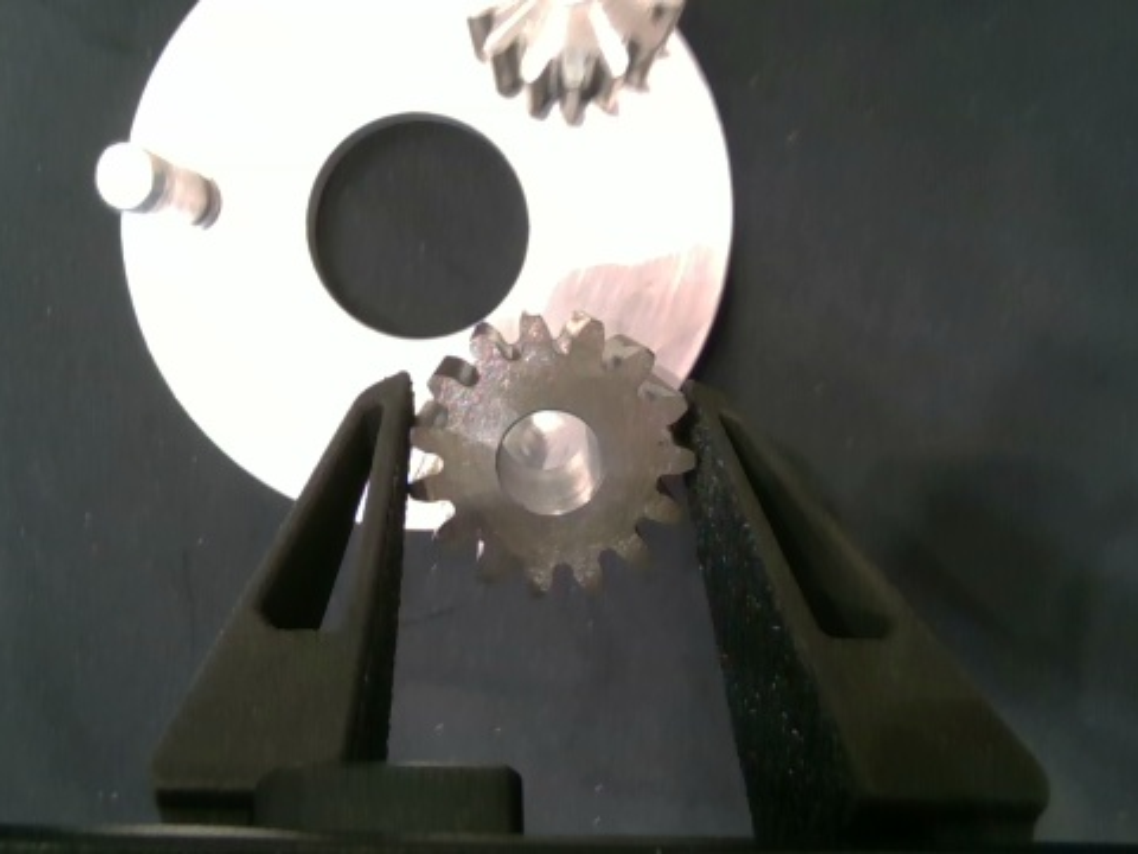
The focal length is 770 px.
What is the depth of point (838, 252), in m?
0.17
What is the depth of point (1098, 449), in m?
0.18
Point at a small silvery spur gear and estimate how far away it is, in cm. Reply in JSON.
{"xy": [546, 418], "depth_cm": 11.8}
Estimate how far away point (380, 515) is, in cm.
9.0
